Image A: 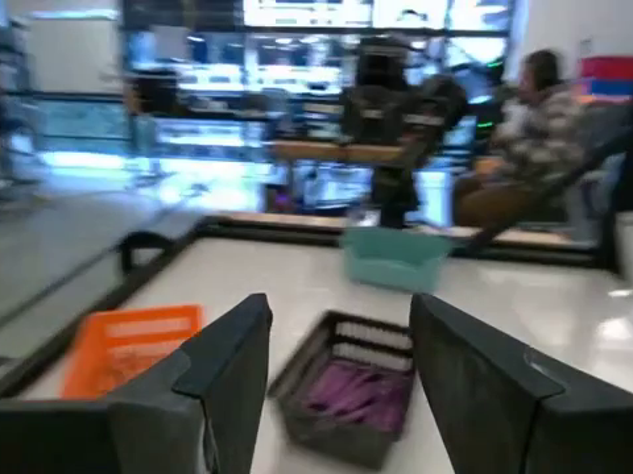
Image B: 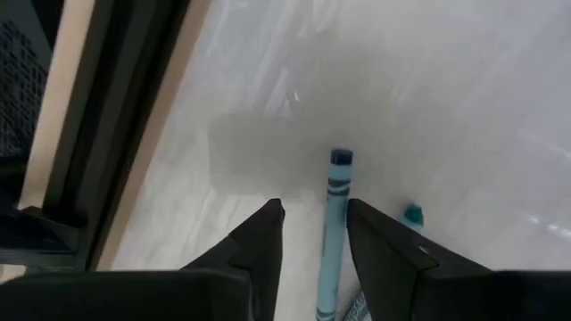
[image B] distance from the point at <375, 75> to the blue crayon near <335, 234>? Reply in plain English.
distance from the point at <375, 75> to the blue crayon near <335, 234> is roughly 0.064 m
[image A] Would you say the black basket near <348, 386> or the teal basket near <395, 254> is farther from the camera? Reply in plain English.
Comparing the teal basket near <395, 254> and the black basket near <348, 386>, the more distant object is the teal basket.
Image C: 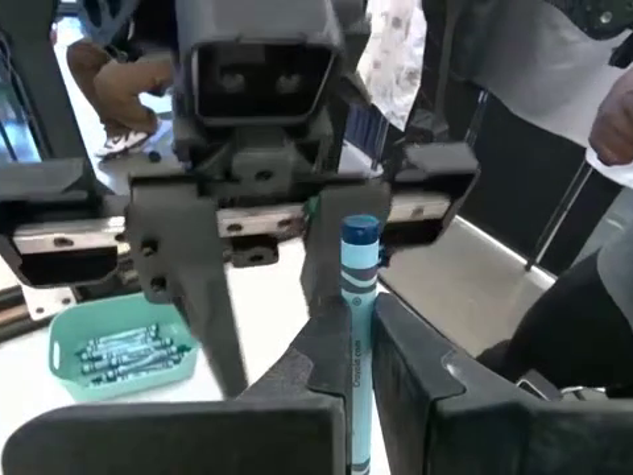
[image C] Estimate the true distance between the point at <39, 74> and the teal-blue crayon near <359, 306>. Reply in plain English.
The 3D distance between the point at <39, 74> and the teal-blue crayon near <359, 306> comes to 0.475 m.
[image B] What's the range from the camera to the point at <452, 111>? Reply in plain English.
The point at <452, 111> appears at a camera distance of 0.105 m.
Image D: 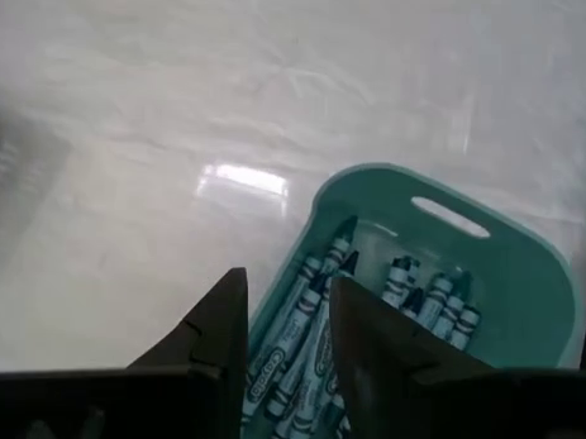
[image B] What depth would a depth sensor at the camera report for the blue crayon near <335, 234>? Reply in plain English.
Judging by eye, the blue crayon near <335, 234> is 0.118 m from the camera.
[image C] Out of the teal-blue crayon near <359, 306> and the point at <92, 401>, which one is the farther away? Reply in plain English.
Ranking the teal-blue crayon near <359, 306> and the point at <92, 401> by depth, the farther comes out as the point at <92, 401>.
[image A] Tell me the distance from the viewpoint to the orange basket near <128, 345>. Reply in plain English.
Relative to the camera, the orange basket near <128, 345> sits at a depth of 0.451 m.
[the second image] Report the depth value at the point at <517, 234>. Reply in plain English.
The point at <517, 234> has a depth from the camera of 0.113 m.
